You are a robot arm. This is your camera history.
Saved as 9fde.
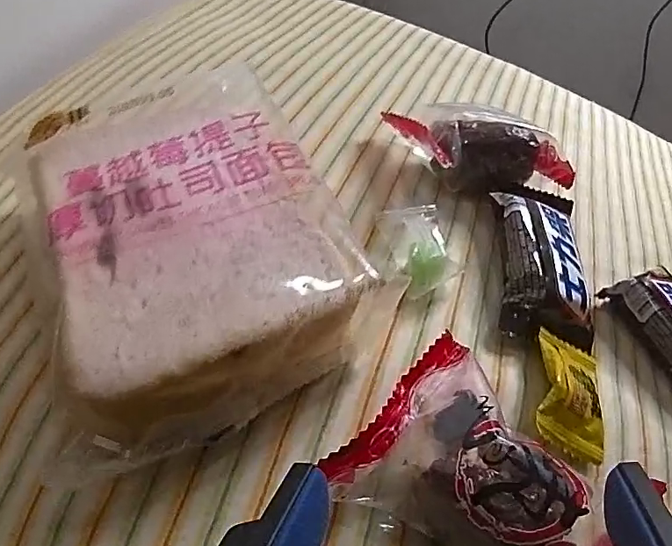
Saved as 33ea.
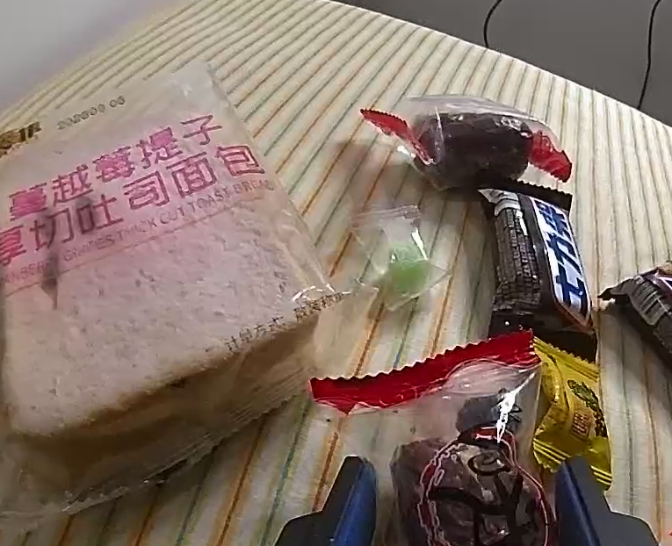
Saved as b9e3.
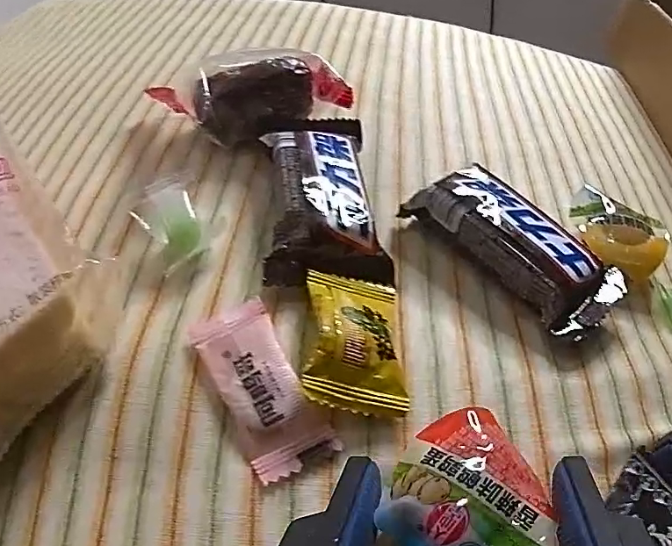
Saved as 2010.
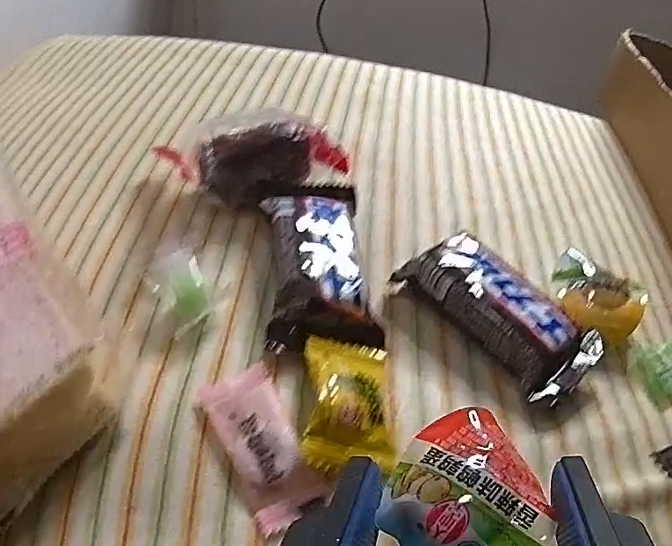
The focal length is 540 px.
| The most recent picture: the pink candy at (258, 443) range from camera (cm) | 15 |
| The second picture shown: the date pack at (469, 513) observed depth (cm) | 10 |
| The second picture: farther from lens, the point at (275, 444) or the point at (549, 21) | point at (549, 21) |
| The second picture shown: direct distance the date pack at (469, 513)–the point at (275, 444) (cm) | 5 |
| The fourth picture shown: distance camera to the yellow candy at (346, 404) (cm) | 15 |
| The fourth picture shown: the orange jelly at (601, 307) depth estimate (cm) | 19 |
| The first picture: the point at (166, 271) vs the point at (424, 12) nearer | point at (166, 271) |
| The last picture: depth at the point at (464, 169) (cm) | 27 |
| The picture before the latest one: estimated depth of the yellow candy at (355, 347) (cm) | 13 |
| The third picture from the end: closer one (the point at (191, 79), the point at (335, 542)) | point at (335, 542) |
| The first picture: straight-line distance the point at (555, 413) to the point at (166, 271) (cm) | 11 |
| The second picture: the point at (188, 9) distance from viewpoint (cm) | 31 |
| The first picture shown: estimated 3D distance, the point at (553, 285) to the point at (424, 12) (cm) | 55 |
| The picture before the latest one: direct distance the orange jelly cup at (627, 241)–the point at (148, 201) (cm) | 17 |
